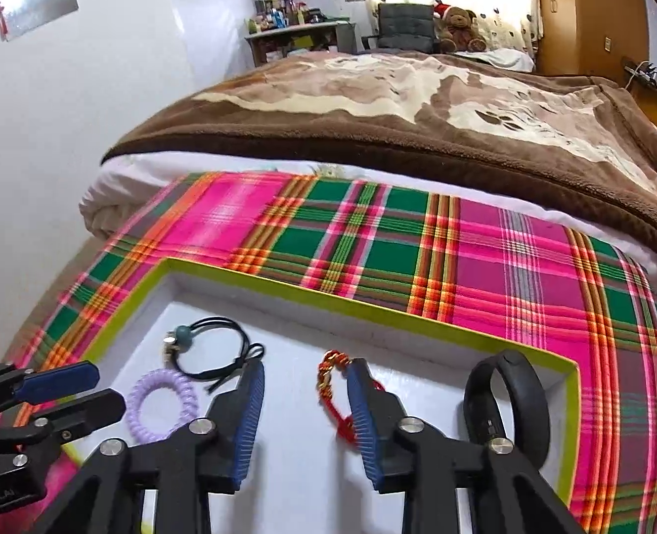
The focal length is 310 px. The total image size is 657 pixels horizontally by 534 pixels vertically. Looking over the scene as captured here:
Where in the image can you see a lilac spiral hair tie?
[162, 404]

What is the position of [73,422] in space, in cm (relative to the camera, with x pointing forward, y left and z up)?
(8.6, 11.3, -6.7)

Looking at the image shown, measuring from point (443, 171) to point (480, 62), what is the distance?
190.1 cm

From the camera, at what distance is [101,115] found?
99.7 centimetres

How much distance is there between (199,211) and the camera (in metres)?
0.298

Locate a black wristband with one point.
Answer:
[507, 404]

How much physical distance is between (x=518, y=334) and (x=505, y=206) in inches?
8.31

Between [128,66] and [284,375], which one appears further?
[128,66]

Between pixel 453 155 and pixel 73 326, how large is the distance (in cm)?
47.4

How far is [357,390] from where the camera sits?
10.1 cm

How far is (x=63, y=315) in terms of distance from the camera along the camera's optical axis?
0.704 ft

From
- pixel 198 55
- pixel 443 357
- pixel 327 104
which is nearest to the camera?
pixel 443 357

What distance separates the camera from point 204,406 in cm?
15.2

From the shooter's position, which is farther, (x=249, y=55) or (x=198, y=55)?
(x=249, y=55)

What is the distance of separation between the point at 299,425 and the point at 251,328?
0.072 meters

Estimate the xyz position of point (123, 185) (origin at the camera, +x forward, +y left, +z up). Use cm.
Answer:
(51.2, 41.7, 18.0)

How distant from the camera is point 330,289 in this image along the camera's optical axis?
0.684ft

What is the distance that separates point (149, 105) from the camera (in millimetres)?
1251

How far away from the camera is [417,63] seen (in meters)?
1.084

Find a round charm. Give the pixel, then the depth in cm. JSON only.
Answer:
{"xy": [212, 350], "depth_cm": 17.9}
